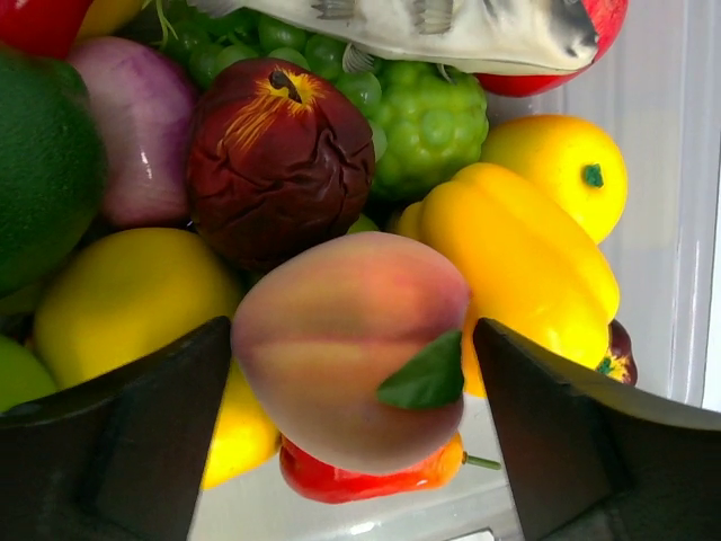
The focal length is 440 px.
Which side edge of the image is the green apple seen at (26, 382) not nearer to than the red fruit seen at (282, 160), left or right?
(A) left
(B) right
(B) right
If you rotated this photo by 180 degrees, would the red fruit seen at (282, 160) be the higher of the two, compared with the green apple?
(A) yes
(B) no
(B) no
With y measured upward from the image's bottom edge, which of the yellow pepper seen at (539, 276) or the green apple comes first when sorting by y ascending?
(A) the yellow pepper
(B) the green apple
(B) the green apple
From the camera, which is not to the left of the other, the yellow pepper seen at (539, 276) or the green apple?
(A) the green apple
(B) the yellow pepper
(B) the yellow pepper
Drawing a vertical divider line midway between the yellow pepper seen at (539, 276) and the red fruit seen at (282, 160), which side of it is the red fruit seen at (282, 160) on, left or right?
(A) right
(B) left
(B) left
